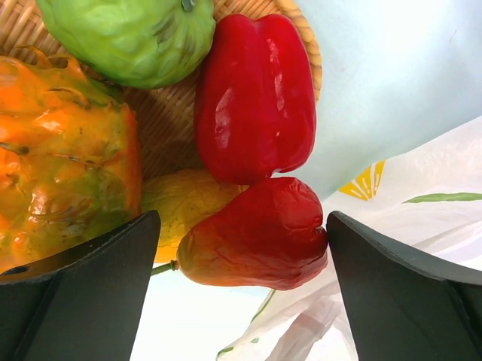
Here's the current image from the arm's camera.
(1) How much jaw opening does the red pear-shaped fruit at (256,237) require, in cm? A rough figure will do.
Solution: 5 cm
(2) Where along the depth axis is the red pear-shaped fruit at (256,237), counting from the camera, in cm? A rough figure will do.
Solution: 13 cm
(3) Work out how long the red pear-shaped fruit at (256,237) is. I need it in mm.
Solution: 68 mm
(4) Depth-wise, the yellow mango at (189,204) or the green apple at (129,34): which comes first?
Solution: The green apple
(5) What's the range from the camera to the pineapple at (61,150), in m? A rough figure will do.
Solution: 0.11 m
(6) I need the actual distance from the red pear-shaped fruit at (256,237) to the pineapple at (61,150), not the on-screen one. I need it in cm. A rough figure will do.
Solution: 9 cm
